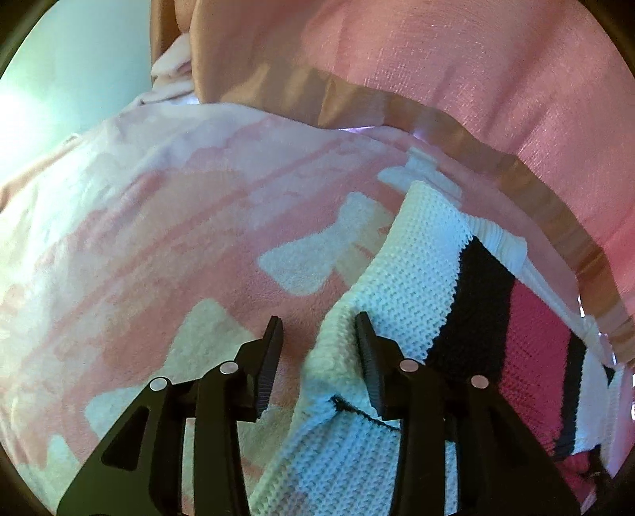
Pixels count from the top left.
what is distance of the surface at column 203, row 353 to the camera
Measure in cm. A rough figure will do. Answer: 10 cm or so.
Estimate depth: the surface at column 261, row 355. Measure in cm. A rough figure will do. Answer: Roughly 9 cm.
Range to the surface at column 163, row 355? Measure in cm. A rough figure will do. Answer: It's 10 cm away.
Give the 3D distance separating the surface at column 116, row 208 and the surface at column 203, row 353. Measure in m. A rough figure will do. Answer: Around 0.14 m.
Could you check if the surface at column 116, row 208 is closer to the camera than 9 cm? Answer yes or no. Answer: No
